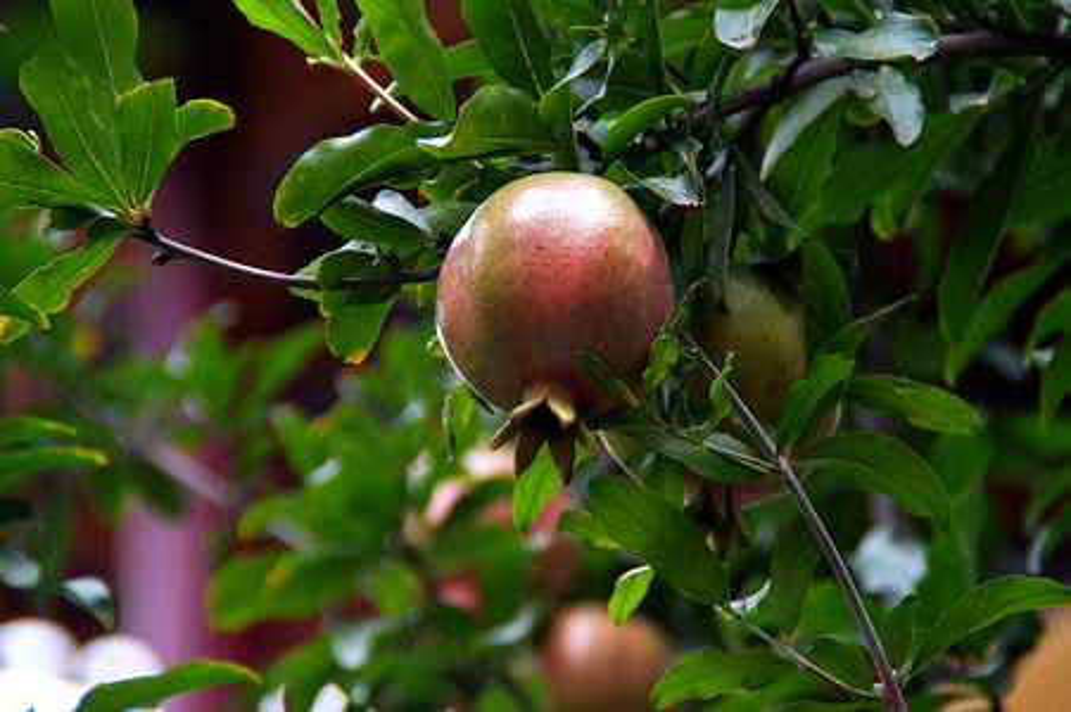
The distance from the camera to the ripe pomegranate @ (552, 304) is 0.559 meters.
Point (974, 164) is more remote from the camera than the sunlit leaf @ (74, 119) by 0.215 meters.
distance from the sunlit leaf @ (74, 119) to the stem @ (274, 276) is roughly 0.089 meters
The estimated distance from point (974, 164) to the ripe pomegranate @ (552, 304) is 0.344 meters.
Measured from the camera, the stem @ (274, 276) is 0.601 meters away.
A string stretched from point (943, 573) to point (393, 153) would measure 0.423 meters.
